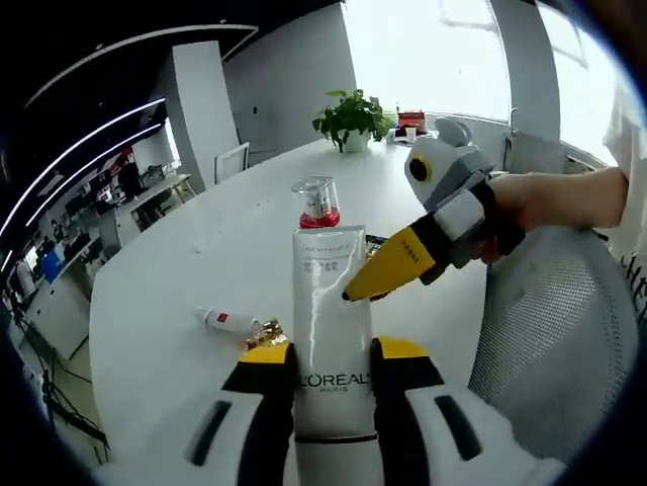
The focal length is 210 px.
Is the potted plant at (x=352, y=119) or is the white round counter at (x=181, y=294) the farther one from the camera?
The potted plant is further away.
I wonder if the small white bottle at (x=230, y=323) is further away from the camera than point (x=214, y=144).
No
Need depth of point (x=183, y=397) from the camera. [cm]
Close to 17.6 centimeters.
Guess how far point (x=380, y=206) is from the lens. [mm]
It's roughly 494 millimeters from the lens.
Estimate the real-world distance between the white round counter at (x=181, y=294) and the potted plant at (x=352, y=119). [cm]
About 94.1 centimeters, straight-line.
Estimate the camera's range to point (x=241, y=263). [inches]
15.8 inches, roughly.
